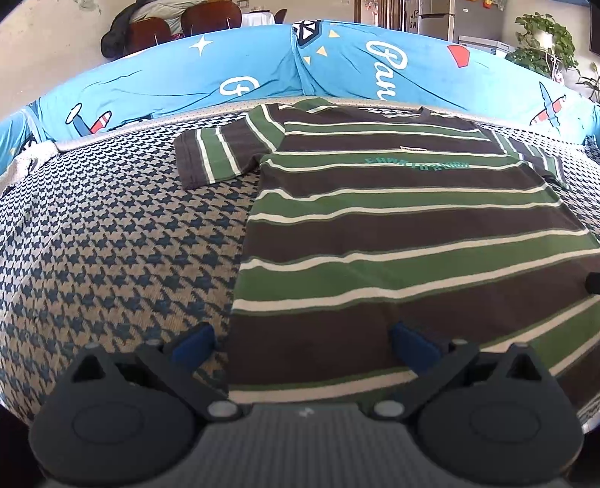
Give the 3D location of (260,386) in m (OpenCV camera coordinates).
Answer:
(-0.019, 0.069, 0.123)

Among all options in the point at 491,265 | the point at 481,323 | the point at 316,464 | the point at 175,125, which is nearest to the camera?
the point at 316,464

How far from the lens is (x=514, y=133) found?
440 mm

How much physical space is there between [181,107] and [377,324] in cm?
54.2

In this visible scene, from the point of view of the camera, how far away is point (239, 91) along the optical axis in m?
0.476

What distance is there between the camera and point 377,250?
7.56 inches

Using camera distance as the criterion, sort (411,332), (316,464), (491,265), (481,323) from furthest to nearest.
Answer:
(491,265) > (481,323) > (411,332) > (316,464)

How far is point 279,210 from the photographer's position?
0.759ft

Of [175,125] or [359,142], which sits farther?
[175,125]

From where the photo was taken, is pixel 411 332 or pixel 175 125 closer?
pixel 411 332

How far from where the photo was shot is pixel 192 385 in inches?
2.59

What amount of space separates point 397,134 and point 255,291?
1.004 ft

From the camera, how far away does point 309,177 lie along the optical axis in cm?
27.2

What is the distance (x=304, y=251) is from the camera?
0.639 ft

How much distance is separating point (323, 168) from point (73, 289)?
0.265 m

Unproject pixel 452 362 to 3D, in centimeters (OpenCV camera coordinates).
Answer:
(4.8, 3.7, 7.3)

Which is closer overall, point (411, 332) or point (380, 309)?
point (411, 332)

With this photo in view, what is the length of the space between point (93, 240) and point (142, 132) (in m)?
0.326

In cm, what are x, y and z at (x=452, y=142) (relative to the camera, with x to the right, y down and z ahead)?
(21.9, -15.0, 34.6)

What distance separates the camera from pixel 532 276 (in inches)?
6.51

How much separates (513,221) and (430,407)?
0.250 m

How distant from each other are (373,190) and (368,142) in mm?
114

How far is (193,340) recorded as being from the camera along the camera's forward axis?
4.35 inches
